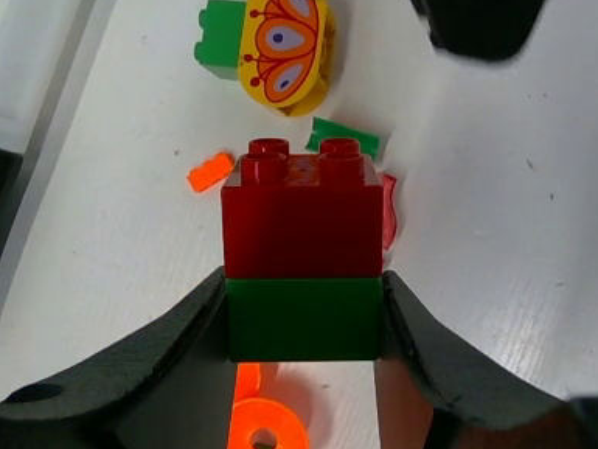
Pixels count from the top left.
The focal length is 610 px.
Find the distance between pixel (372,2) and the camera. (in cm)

30.2cm

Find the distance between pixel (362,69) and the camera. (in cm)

30.3cm

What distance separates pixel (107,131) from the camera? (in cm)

33.1cm

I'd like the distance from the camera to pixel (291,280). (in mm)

123mm

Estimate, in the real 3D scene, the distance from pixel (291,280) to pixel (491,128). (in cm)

20.1cm

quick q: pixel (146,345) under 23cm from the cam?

yep

